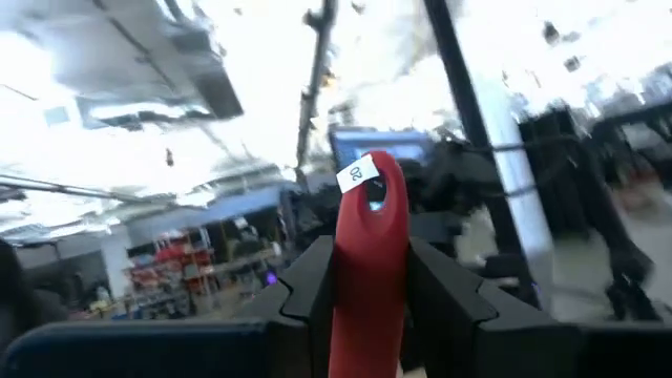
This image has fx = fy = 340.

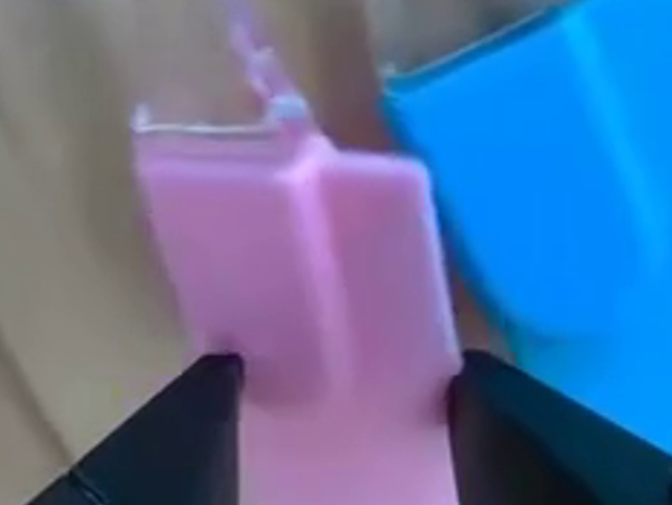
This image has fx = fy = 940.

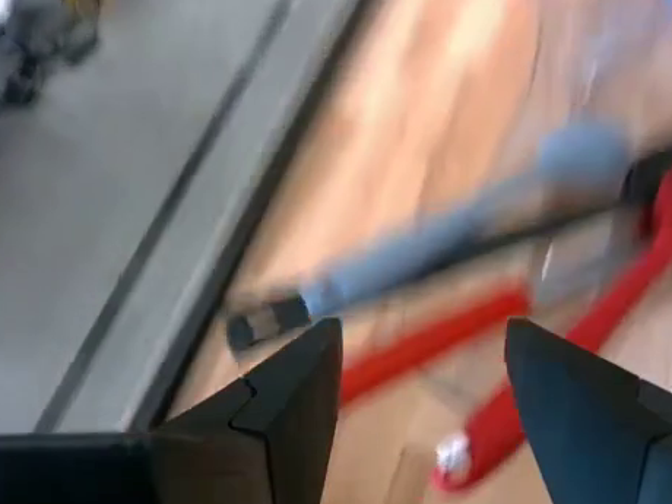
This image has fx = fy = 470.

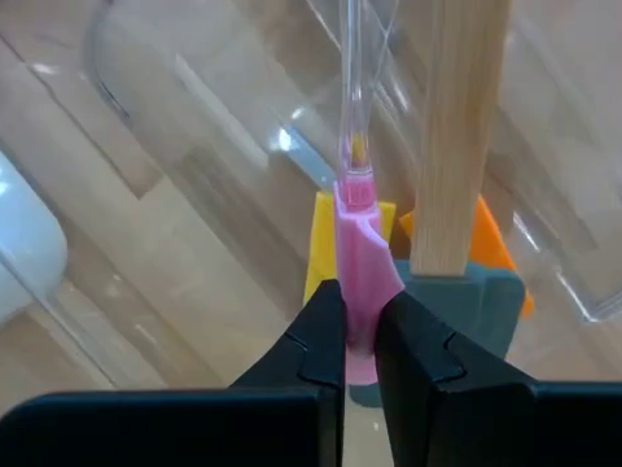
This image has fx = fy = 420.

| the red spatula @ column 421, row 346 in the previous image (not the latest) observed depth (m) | 0.21 |
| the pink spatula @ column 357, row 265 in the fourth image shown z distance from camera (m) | 0.10 |
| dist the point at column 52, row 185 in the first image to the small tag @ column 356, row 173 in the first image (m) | 5.16 |
